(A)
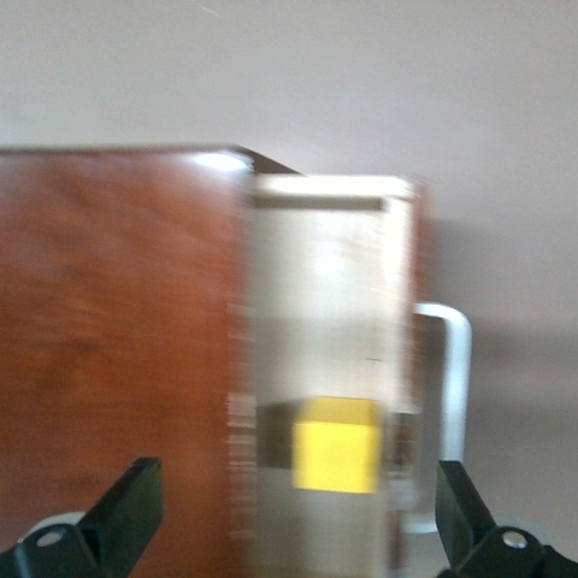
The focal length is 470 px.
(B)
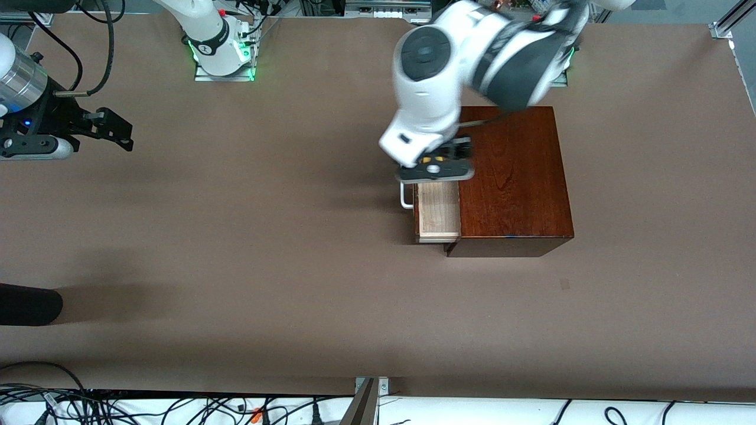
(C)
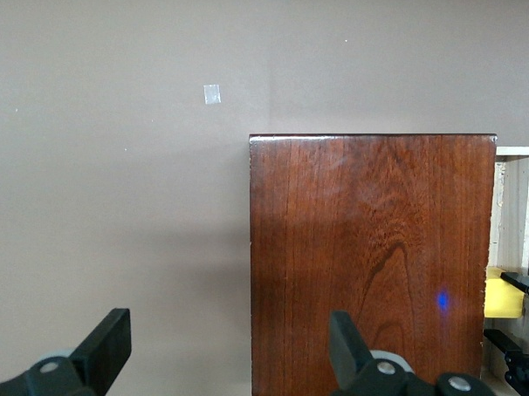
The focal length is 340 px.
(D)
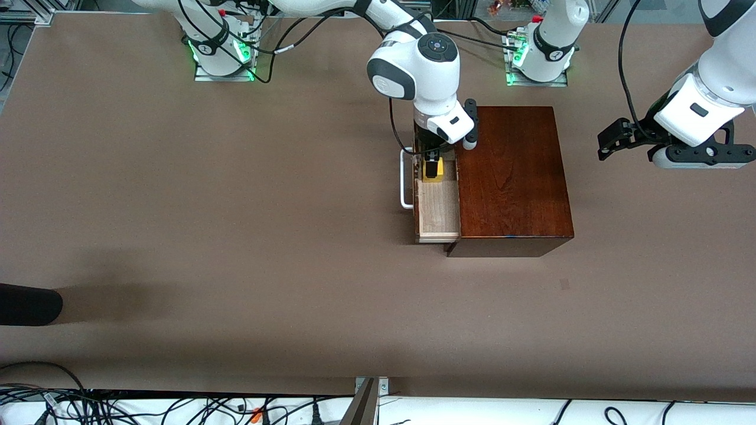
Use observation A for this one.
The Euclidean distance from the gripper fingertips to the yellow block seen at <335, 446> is 147 mm.
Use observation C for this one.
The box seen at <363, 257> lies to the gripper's right.
